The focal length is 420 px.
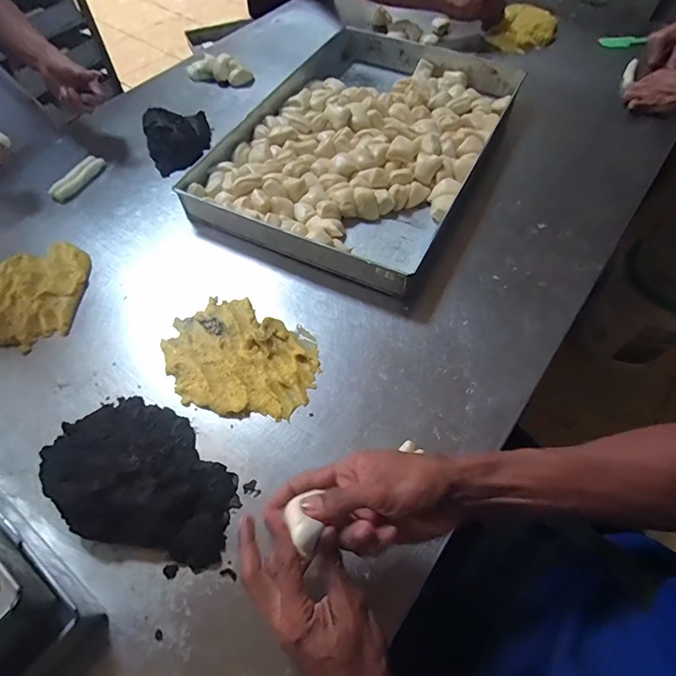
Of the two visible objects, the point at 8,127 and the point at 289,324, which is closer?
the point at 289,324

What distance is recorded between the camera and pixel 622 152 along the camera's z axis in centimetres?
94.2

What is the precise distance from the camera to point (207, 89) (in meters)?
0.961

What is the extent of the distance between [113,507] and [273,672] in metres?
0.218

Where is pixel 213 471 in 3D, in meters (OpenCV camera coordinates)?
(-0.141, 0.151, 0.476)

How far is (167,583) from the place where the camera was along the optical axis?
1.394 feet

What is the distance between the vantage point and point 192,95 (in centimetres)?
95.2

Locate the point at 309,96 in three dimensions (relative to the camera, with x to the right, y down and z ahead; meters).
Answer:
(-0.058, -0.484, 0.863)

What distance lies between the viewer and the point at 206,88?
3.165 ft

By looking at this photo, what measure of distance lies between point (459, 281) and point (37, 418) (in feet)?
1.962

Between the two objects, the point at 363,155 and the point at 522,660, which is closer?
the point at 522,660

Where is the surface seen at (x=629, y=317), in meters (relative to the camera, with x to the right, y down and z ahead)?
(0.947, -0.067, 1.385)

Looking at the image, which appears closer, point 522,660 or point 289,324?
point 522,660

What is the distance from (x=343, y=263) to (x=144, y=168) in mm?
466

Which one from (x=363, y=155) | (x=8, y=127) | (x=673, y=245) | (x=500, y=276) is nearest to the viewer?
(x=500, y=276)

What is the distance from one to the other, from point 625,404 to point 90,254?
180.0 centimetres

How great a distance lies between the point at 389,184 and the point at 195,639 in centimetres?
67.7

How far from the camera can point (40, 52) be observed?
77.9 cm

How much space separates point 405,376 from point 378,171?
0.367 metres

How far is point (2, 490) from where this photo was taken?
0.478m

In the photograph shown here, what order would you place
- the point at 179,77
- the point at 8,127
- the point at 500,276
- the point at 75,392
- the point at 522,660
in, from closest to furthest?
1. the point at 522,660
2. the point at 75,392
3. the point at 500,276
4. the point at 8,127
5. the point at 179,77

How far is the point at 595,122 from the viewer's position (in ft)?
2.981

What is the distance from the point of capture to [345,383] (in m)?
0.551
